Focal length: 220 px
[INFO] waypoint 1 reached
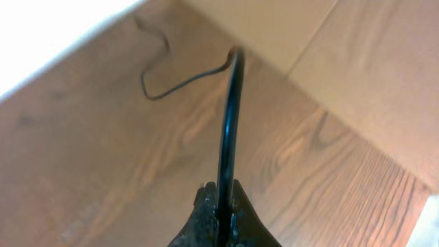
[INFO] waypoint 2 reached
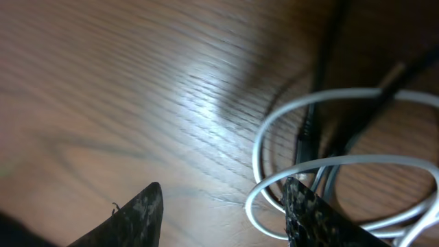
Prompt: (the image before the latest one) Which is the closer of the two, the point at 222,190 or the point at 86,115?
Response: point at 222,190

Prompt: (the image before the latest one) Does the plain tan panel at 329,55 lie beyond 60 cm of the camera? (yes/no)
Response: No.

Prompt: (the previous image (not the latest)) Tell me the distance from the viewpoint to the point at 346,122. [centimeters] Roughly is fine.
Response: 50

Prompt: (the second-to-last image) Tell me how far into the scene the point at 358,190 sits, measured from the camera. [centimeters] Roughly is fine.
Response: 46

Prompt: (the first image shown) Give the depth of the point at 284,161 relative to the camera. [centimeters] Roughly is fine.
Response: 46

